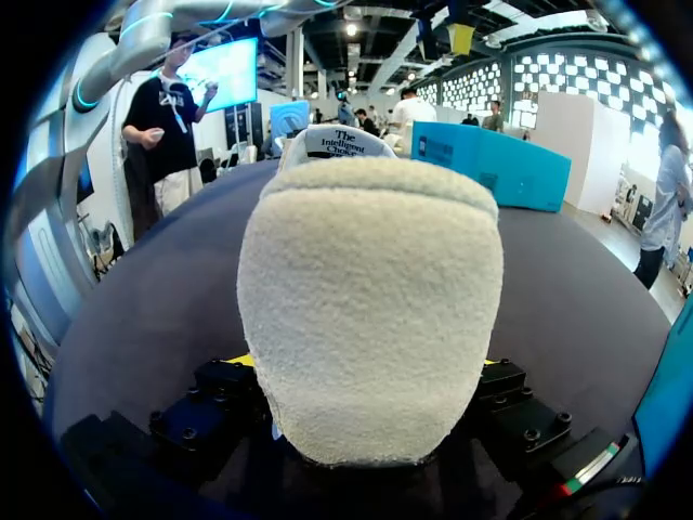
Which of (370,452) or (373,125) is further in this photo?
(373,125)

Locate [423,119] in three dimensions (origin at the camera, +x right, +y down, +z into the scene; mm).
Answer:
(654, -1540, 1974)

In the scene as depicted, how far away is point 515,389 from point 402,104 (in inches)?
106.77

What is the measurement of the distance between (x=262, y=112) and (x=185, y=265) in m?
5.338

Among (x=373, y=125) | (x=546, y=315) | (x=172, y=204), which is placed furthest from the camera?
(x=373, y=125)

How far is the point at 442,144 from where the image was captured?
421mm

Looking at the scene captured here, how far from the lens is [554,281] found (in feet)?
0.634

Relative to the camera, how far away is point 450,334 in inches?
1.87

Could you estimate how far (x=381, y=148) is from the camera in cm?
10.4

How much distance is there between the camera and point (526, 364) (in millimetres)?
121

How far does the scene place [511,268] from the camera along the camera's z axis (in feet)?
0.700

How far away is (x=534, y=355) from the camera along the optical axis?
12.5 centimetres

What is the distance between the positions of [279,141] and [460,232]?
2.852m

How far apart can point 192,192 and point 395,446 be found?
143.0cm

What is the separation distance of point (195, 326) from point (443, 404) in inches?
7.38

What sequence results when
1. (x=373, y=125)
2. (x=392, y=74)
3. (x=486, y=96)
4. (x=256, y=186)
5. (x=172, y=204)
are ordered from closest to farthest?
(x=256, y=186) < (x=172, y=204) < (x=373, y=125) < (x=486, y=96) < (x=392, y=74)

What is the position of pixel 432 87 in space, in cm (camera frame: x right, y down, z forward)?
(213.3, -538.2, 504.2)

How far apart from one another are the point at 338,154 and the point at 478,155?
0.320 m

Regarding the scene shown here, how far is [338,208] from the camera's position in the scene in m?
0.044

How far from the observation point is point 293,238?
4.4 cm

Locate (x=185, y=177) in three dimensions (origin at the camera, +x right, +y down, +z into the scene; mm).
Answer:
(-953, -484, 893)

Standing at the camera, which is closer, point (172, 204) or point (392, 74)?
point (172, 204)

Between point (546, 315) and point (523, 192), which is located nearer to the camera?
point (546, 315)
